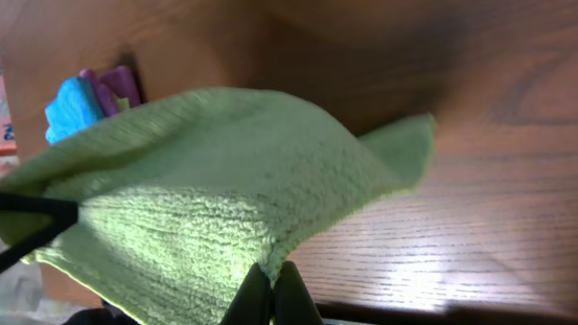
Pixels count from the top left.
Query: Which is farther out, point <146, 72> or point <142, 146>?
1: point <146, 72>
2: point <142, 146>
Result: 1
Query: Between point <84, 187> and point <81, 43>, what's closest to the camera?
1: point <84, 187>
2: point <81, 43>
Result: 1
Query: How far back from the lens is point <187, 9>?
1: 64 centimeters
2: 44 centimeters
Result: 2
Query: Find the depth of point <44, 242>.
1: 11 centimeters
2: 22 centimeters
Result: 2
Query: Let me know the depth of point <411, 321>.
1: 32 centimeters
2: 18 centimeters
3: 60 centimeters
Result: 1
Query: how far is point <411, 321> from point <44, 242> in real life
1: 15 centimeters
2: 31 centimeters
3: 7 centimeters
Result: 2
